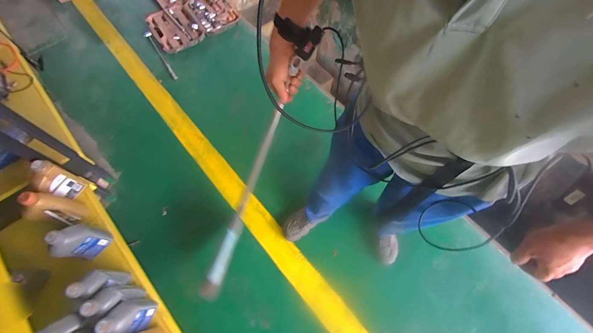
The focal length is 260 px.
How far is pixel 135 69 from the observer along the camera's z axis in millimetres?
1735

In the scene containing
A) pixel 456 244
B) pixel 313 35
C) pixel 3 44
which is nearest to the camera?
pixel 313 35

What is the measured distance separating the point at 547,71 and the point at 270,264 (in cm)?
123.9

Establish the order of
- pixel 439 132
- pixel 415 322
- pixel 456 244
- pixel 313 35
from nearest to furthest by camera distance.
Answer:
pixel 439 132
pixel 313 35
pixel 415 322
pixel 456 244

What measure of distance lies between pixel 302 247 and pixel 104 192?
1.008 m

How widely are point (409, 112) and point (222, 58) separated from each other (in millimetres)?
1699

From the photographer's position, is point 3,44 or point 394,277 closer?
point 394,277

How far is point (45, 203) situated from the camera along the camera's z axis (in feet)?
2.785

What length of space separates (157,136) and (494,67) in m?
1.677

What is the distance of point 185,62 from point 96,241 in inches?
47.97

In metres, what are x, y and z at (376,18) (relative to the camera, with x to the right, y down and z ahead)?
(0.078, -0.144, 0.250)

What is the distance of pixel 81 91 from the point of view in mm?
1529

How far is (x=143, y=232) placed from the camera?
1.215 m

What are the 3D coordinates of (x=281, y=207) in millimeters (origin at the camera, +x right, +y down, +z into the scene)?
(-85, 230, 1435)

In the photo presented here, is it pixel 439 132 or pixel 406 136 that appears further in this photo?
pixel 406 136

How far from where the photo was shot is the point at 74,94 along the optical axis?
1.488 metres

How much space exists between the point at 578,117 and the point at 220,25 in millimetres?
1941

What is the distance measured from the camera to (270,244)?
1200mm

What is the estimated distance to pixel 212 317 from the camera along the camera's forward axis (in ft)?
3.591

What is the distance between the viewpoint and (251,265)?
1.250m

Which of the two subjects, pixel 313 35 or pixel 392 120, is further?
pixel 313 35

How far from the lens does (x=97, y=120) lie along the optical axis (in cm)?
146.8

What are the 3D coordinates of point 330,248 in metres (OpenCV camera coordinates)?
(0.160, 0.386, 1.215)
